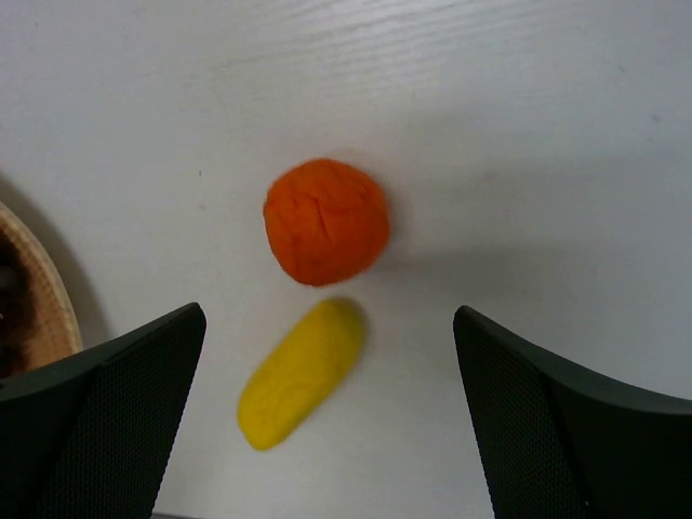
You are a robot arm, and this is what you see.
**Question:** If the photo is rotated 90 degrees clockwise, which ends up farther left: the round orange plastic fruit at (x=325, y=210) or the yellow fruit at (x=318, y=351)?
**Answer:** The yellow fruit

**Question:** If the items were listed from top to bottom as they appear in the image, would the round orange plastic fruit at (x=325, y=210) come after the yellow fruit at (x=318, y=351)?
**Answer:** No

